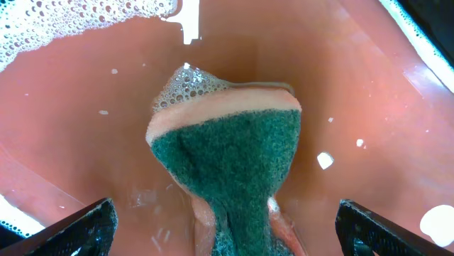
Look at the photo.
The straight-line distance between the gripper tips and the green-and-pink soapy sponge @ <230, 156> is 3 cm.
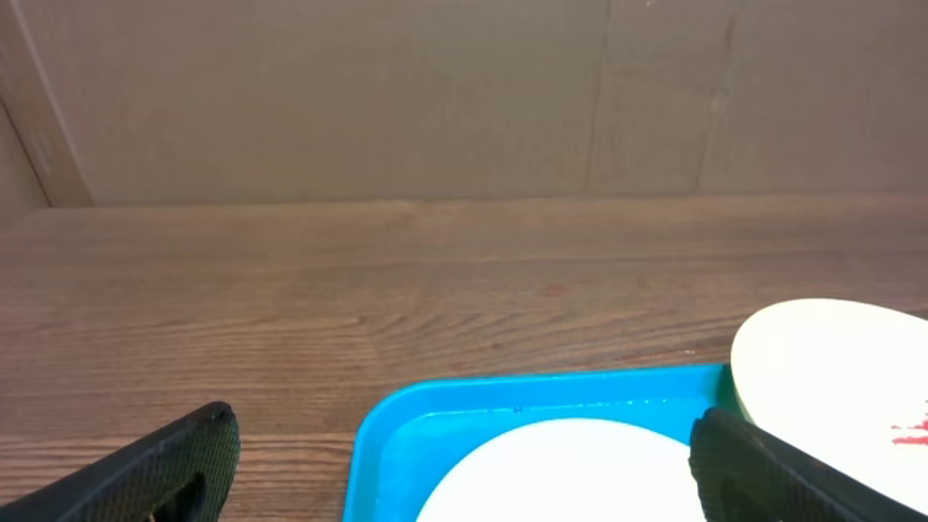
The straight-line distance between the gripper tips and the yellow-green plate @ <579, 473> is 19 cm.
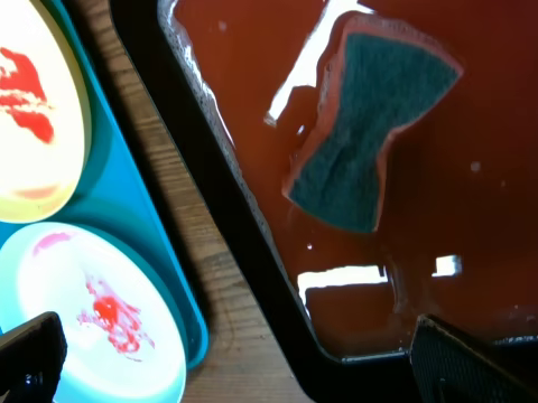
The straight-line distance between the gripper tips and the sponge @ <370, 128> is 11 cm.
